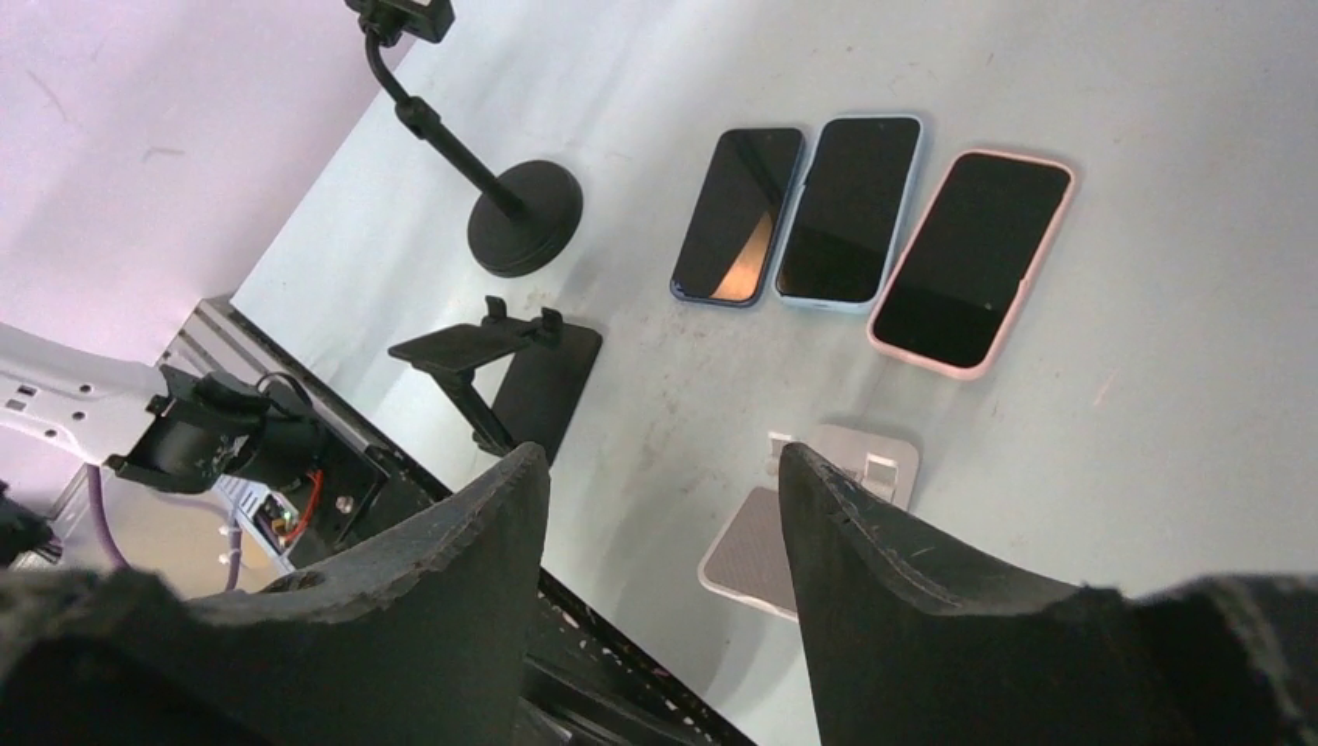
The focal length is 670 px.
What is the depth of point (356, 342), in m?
0.63
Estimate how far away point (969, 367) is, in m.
0.39
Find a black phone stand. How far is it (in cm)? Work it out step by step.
Position in the image: (550, 345)
Edge pixels: (417, 338), (575, 404)
Size in the image = √((575 − 417)² + (404 − 338)²) = 171 px
Real size ≈ 12.3 cm
Depth = focal length × real size / size in the image = 670 × 12.3 / 171 = 48.2 cm
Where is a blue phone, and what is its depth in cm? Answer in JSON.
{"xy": [725, 257], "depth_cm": 48.7}
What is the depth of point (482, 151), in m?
0.66
